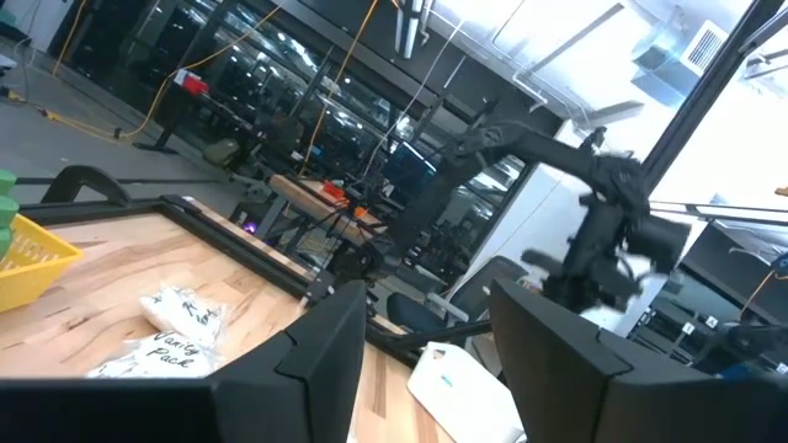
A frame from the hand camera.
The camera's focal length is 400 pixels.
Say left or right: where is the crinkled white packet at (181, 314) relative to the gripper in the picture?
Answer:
left
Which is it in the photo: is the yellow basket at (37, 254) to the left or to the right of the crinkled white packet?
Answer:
left
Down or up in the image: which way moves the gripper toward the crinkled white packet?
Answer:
down
